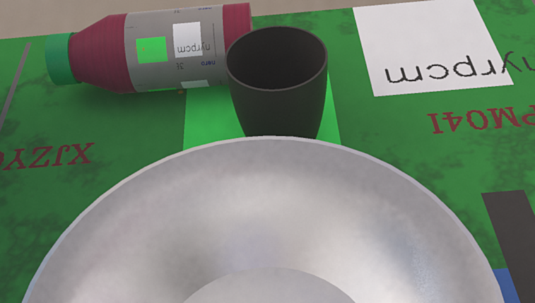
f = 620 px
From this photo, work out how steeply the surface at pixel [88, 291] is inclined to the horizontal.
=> ~55°
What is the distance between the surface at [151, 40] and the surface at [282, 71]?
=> ~7.4 centimeters
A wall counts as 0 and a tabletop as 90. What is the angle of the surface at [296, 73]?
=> ~7°
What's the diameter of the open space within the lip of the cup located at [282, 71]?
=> ~4.9 centimeters
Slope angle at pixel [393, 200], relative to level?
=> ~69°
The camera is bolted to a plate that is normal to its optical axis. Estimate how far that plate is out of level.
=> ~43°
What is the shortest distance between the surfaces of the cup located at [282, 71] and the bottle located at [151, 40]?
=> ~0.6 centimeters
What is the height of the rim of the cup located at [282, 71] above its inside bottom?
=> ~4.5 centimeters
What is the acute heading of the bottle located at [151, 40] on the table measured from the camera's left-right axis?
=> ~3°
